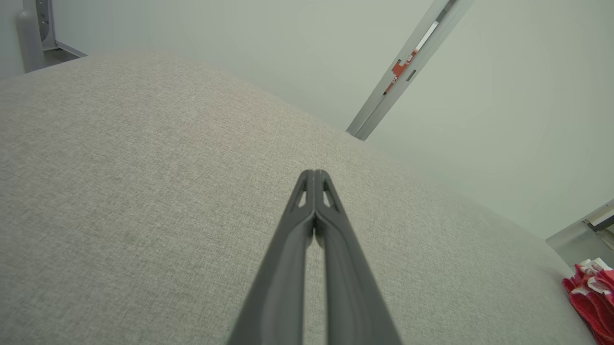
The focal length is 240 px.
the spot at pixel <489, 39> range from camera - 58.5 cm
3D distance between the spot at pixel <277, 87> and the spot at pixel <420, 293> - 64.5 cm
front-most of the spot at pixel <359, 221>, the spot at pixel <341, 166> - the spot at pixel <359, 221>
real distance the spot at pixel <341, 166> to the spot at pixel <489, 39> - 58.9 cm
the spot at pixel <277, 87> distance to camera - 72.1 cm
farther from viewpoint the spot at pixel <420, 293> vs the spot at pixel <107, 263> - the spot at pixel <420, 293>
depth reading for the spot at pixel <542, 322> - 29.2 cm
